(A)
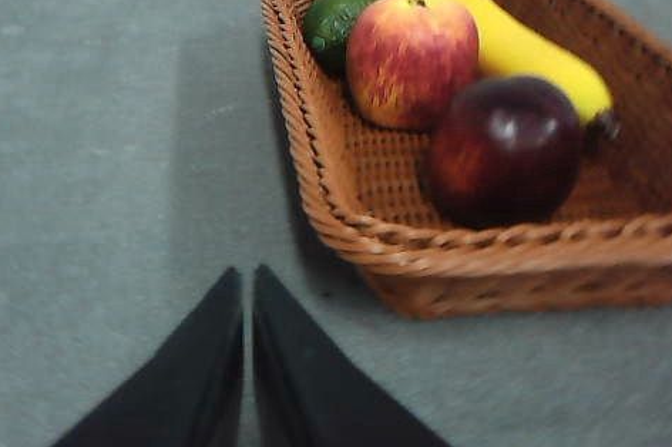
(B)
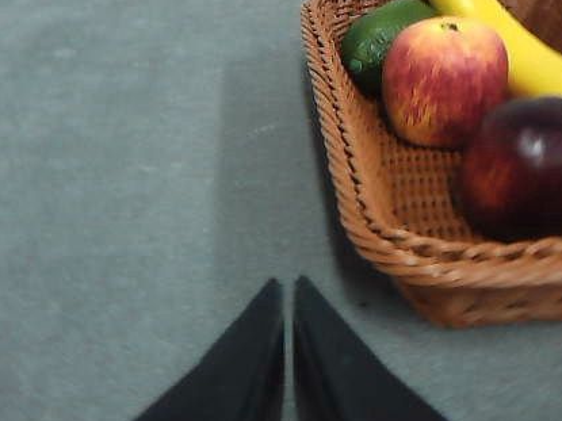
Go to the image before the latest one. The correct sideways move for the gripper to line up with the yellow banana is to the right.
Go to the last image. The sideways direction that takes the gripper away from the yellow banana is left.
